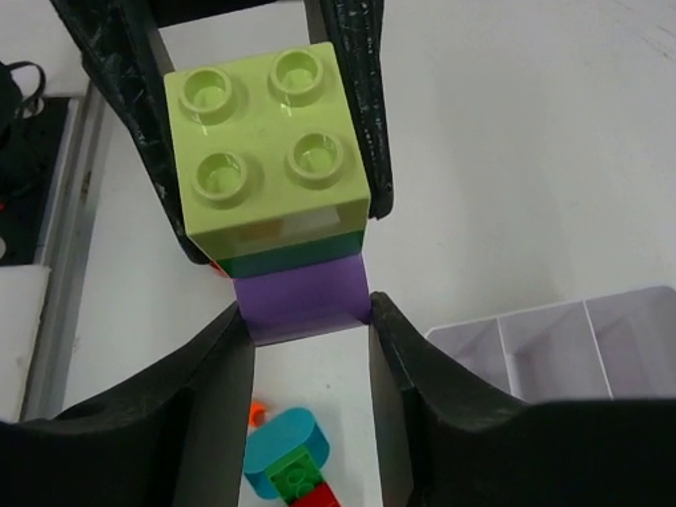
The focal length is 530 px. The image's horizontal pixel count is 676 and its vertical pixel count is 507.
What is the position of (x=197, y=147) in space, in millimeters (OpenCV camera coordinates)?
(-24, -19, 91)

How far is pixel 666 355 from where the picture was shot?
324mm

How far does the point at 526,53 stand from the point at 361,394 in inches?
16.46

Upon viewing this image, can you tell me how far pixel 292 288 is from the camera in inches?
4.98

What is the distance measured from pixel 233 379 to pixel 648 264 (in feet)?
1.52

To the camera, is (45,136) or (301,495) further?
(45,136)

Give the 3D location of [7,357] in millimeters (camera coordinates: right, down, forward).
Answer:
(-276, 87, 434)

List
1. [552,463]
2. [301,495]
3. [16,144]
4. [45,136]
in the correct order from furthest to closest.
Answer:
[45,136], [16,144], [301,495], [552,463]

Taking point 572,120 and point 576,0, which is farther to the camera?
point 576,0

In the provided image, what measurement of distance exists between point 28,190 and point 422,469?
21.42 inches

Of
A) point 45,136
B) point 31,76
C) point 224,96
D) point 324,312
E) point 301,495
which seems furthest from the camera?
point 31,76

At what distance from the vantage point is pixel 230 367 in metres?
0.11

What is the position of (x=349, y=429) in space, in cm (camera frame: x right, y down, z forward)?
(0.9, 13.6, 41.0)

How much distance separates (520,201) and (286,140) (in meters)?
0.45

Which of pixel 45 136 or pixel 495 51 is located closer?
pixel 45 136

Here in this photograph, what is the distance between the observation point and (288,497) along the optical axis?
0.36 metres

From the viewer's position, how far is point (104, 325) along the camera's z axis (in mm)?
448

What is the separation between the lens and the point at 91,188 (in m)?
0.52

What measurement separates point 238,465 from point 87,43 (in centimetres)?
9.2

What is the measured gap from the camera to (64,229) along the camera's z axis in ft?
1.62

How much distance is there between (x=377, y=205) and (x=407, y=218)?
1.256 feet

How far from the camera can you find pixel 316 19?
11.5cm

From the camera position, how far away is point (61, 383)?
426 mm
